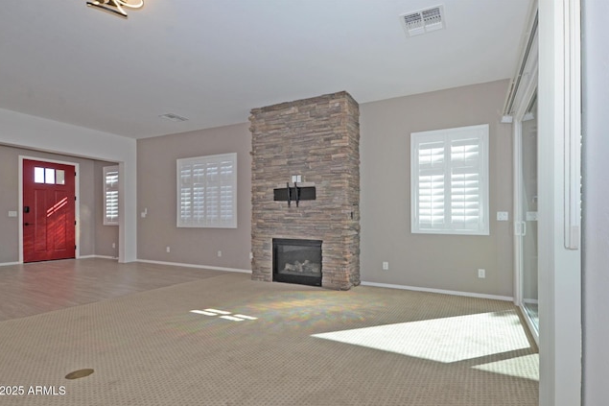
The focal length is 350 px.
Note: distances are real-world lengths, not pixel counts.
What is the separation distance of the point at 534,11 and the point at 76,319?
4954mm

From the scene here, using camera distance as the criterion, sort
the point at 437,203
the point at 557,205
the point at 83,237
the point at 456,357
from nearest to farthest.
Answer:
the point at 557,205
the point at 456,357
the point at 437,203
the point at 83,237

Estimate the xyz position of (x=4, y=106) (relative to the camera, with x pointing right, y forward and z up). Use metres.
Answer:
(-5.06, 5.87, 1.63)

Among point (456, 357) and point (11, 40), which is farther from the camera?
point (11, 40)

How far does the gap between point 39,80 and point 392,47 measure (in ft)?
15.3

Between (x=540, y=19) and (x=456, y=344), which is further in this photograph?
(x=456, y=344)

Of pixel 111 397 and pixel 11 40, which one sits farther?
pixel 11 40

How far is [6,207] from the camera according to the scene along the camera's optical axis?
760 centimetres

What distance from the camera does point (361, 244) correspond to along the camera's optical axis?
568 centimetres

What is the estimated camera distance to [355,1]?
121 inches

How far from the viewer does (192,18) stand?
330cm

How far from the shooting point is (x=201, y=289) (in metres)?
5.32

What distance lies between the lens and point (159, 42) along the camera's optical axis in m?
3.76

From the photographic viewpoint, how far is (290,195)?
570 centimetres

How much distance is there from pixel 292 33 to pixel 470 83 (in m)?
2.78

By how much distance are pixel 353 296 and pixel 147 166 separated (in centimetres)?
603

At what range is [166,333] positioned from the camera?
3366mm

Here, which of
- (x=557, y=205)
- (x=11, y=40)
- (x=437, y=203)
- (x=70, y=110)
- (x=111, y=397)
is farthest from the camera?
(x=70, y=110)

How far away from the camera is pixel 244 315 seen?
13.0ft

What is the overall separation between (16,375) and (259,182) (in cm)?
410

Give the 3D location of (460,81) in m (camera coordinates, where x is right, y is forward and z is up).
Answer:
(2.16, 4.83, 1.68)

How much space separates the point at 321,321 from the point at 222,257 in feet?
12.7

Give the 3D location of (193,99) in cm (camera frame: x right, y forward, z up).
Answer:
(-179, 561, 166)
